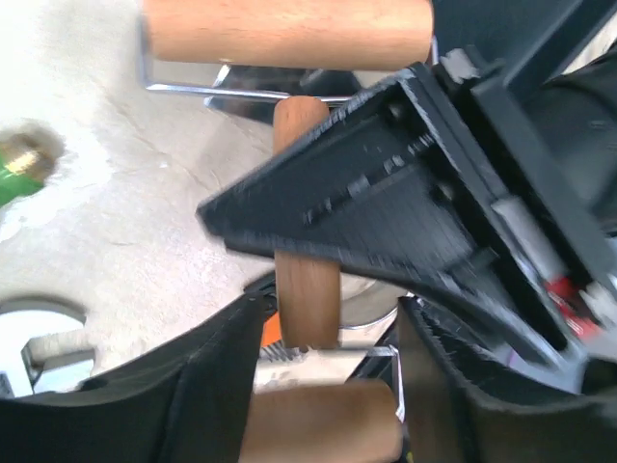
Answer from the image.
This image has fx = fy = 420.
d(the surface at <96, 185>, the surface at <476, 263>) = 8.1 inches.
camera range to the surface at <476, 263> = 4.6 inches.
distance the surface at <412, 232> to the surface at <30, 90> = 7.8 inches.
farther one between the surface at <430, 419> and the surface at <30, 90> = The surface at <30, 90>.
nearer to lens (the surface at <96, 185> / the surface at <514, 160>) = The surface at <514, 160>.
